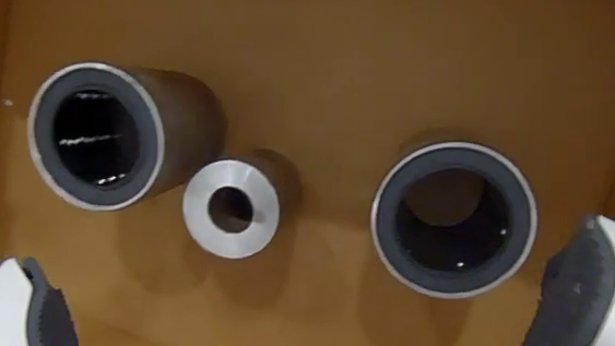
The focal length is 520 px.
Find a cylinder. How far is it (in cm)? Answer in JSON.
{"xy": [115, 136], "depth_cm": 20.6}
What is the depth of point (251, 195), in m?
0.194
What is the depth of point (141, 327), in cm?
27.1
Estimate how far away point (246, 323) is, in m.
0.261
